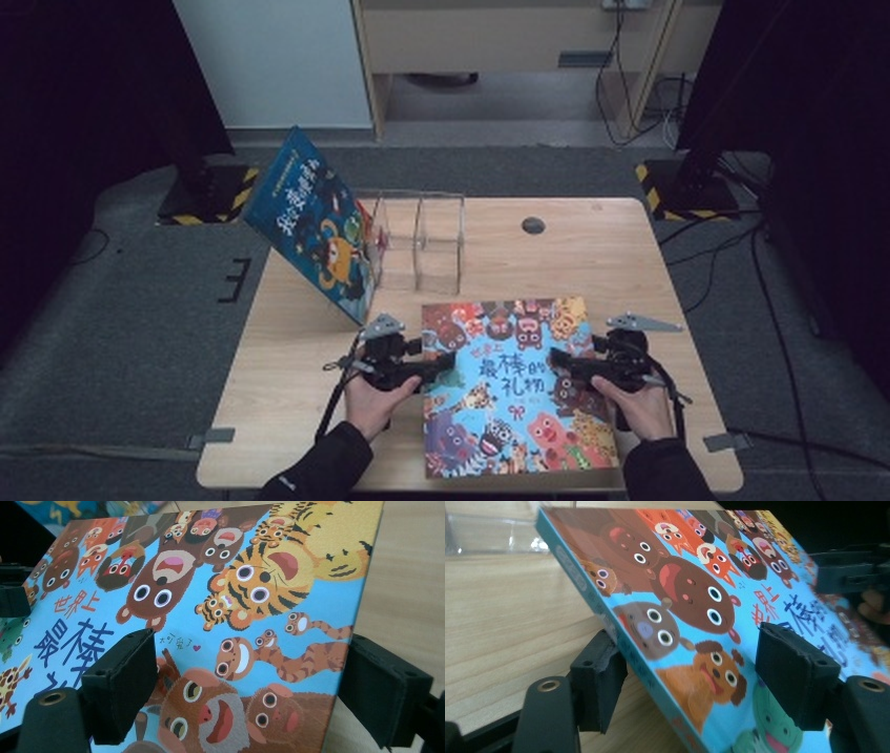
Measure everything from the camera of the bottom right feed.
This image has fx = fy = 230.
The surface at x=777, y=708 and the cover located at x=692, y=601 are six centimetres apart.
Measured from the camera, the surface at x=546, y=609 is seventeen centimetres away.
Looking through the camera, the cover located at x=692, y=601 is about ten centimetres away.
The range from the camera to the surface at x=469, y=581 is sixteen centimetres.
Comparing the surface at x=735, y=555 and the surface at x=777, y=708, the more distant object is the surface at x=735, y=555.
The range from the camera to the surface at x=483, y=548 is seventeen centimetres.
